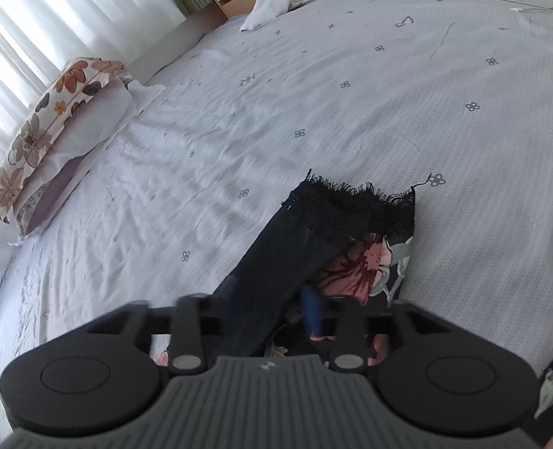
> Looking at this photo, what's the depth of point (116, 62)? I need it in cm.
roughly 68.5 centimeters
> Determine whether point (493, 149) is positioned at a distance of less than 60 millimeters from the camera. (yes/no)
no
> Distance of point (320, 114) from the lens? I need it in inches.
roughly 10.3 inches
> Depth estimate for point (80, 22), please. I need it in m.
roughly 0.799 meters
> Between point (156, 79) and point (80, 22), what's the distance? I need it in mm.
roughly 546 millimeters
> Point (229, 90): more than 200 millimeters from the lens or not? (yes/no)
yes
